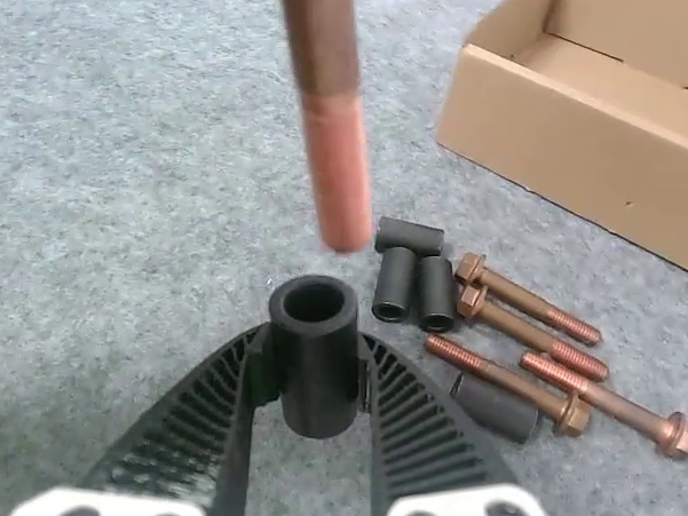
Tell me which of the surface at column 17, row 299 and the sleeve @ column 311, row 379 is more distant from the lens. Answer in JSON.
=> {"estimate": "surface at column 17, row 299"}
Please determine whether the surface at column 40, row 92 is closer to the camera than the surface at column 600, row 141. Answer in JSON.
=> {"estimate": false}
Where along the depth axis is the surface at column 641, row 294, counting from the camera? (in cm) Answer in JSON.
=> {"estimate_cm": 27.6}
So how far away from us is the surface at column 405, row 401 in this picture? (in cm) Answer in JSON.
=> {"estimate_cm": 10.4}
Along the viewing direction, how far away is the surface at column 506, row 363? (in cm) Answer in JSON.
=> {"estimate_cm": 24.5}
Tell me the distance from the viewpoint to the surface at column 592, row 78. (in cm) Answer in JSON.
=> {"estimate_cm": 39.1}
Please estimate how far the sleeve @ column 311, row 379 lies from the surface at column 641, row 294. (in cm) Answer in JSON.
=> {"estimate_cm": 22.9}
